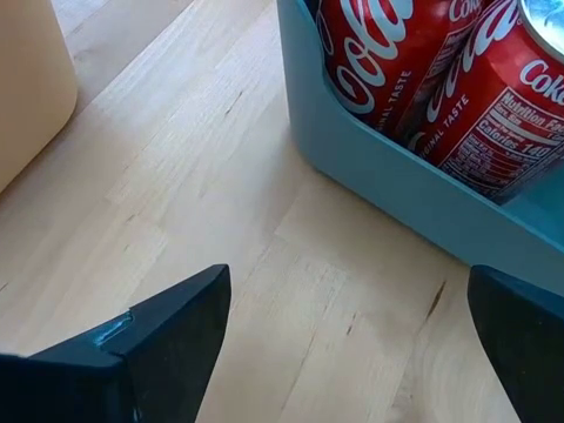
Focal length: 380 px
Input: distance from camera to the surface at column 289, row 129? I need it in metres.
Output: about 0.243 m
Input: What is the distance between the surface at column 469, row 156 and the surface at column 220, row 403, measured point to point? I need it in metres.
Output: about 0.159 m
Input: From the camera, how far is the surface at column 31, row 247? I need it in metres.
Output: about 0.202 m
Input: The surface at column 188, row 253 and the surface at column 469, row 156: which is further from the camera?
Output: the surface at column 188, row 253
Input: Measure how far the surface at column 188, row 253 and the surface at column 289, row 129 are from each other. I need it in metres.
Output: about 0.099 m
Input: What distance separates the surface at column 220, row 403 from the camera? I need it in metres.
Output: about 0.180 m
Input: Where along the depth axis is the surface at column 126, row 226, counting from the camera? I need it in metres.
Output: about 0.211 m
